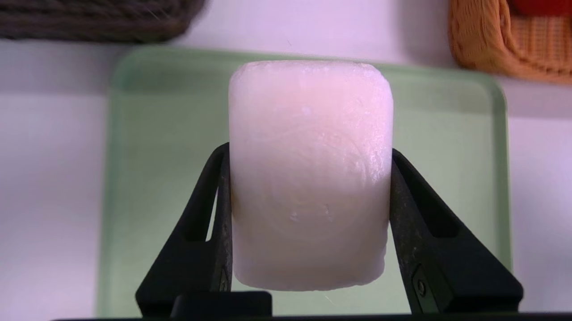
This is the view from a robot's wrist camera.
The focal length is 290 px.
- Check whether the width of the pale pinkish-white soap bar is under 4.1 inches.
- yes
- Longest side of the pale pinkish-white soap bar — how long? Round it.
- 4 inches
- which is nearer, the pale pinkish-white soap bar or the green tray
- the pale pinkish-white soap bar
